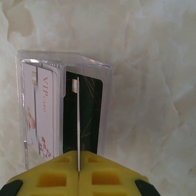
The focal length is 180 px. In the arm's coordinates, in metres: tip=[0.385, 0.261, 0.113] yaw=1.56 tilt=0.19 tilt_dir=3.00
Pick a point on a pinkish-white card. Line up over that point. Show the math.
Pinkish-white card: pixel (42, 114)
Where the gripper would land: (77, 119)
Error right in the picture ≈ -0.030 m
Error up in the picture ≈ 0.000 m
Picture right, in the arm's axes = (cos(yaw), sin(yaw)) = (cos(1.56), sin(1.56)) = (0.011, 1.000)
Picture up, in the arm's axes = (-sin(yaw), cos(yaw)) = (-1.000, 0.011)
Move = error right · picture right + error up · picture up = -0.030 · (0.011, 1.000) + 0.000 · (-1.000, 0.011) = (0.000, -0.030) m
Goal = tip + move = (0.385, 0.261) + (0.000, -0.030) = (0.385, 0.231) m
Distance to move = √(0.000² + (-0.030)²) = 0.030 m
Already lined up (within 0.02 m)? 0.030 ≥ 0.02, so no
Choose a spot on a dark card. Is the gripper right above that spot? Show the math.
Dark card: pixel (91, 118)
Where the gripper would land: (77, 119)
Error right in the picture ≈ 0.010 m
Error up in the picture ≈ 0.003 m
Picture right, in the arm's axes = (cos(yaw), sin(yaw)) = (cos(1.56), sin(1.56)) = (0.011, 1.000)
Picture up, in the arm's axes = (-sin(yaw), cos(yaw)) = (-1.000, 0.011)
Move = error right · picture right + error up · picture up = 0.010 · (0.011, 1.000) + 0.003 · (-1.000, 0.011) = (-0.003, 0.010) m
Goal = tip + move = (0.385, 0.261) + (-0.003, 0.010) = (0.382, 0.271) m
Distance to move = √((-0.003)² + 0.010²) = 0.010 m
Lined up (within 0.02 m)? 0.010 < 0.02, so yes
